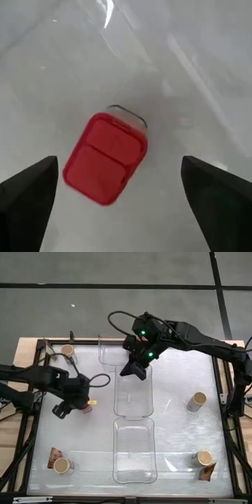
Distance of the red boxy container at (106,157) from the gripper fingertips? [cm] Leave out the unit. 6
